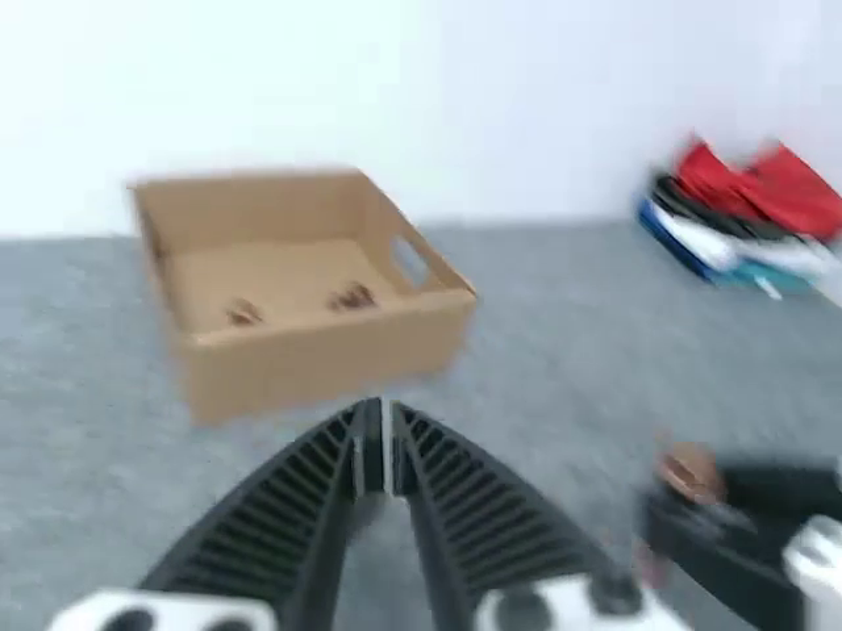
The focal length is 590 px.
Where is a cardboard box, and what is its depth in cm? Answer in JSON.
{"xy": [282, 242], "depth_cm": 53.3}
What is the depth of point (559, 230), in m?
0.67
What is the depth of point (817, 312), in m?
0.64
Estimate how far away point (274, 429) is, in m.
0.37
